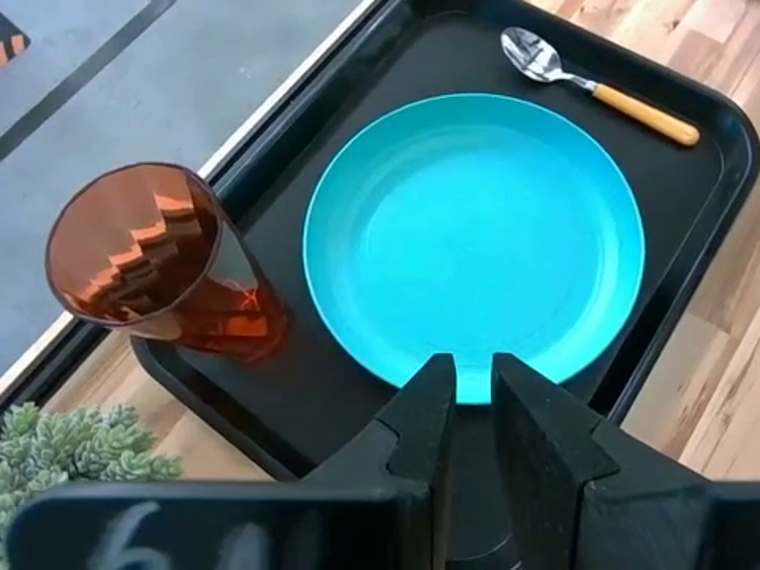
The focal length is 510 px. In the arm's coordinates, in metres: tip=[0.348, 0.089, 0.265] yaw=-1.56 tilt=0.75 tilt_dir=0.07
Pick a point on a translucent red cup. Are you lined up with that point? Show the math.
Translucent red cup: pixel (159, 260)
Going straight down, the gripper lands at: (466, 467)
Error right in the picture ~ -0.184 m
Error up in the picture ~ 0.112 m
Picture right, in the arm's axes = (cos(yaw), sin(yaw)) = (cos(-1.56), sin(-1.56)) = (0.011, -1.000)
Picture up, in the arm's axes = (-sin(yaw), cos(yaw)) = (1.000, 0.011)
Move = error right * picture right + error up * picture up = -0.184 * (0.011, -1.000) + 0.112 * (1.000, 0.011) = (0.110, 0.185) m
Goal = tip + move = (0.348, 0.089) + (0.110, 0.185) = (0.458, 0.274) m
Length of the move = sqrt(0.110**2 + 0.185**2) = 0.215 m
Lined up (within 0.02 m)? 0.215 >= 0.02, so no
